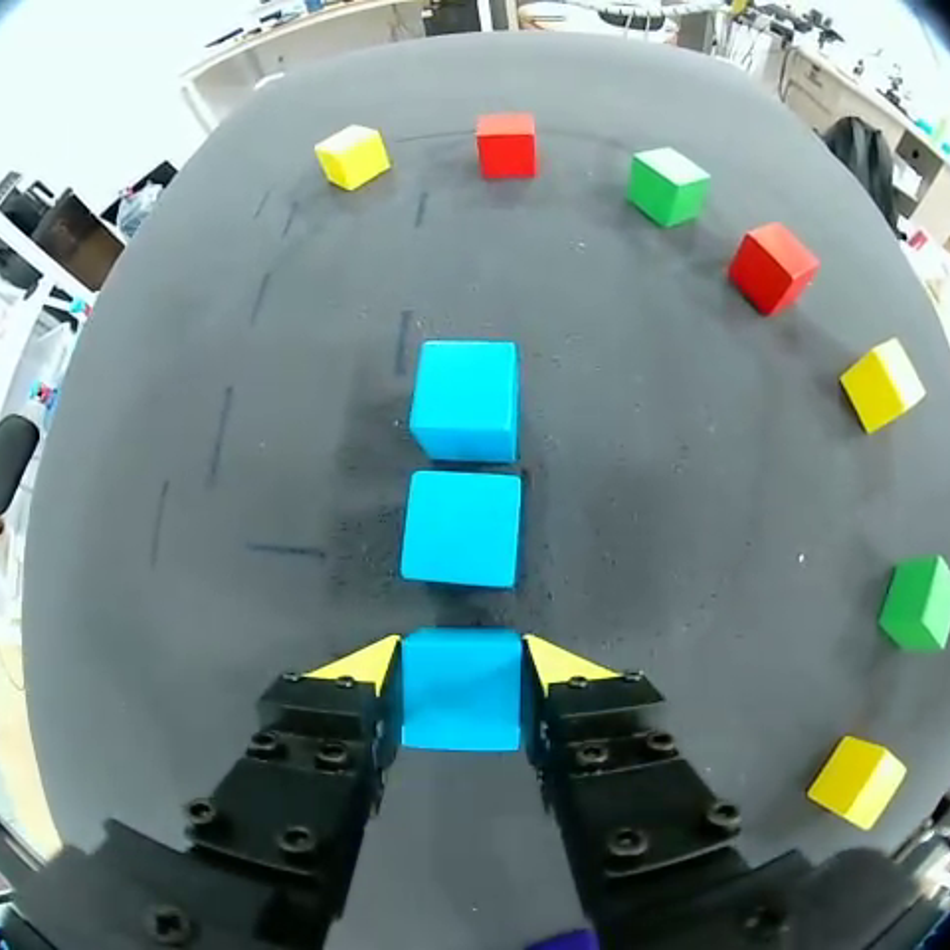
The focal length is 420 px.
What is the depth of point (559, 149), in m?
0.189
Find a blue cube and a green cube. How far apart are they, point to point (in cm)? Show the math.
Blue cube: at (466, 410), depth ≈ 11.8 cm
Green cube: at (667, 189), depth ≈ 14.1 cm
Offset across the image ≈ 15.1 cm
Depth offset = 14.1 - 11.8 = 2.3 cm
Total distance = √(offset across the image² + depth offset²) = √(15.1² + 2.3²) = 15.3 cm
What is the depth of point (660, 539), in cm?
12.9
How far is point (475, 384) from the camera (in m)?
0.120
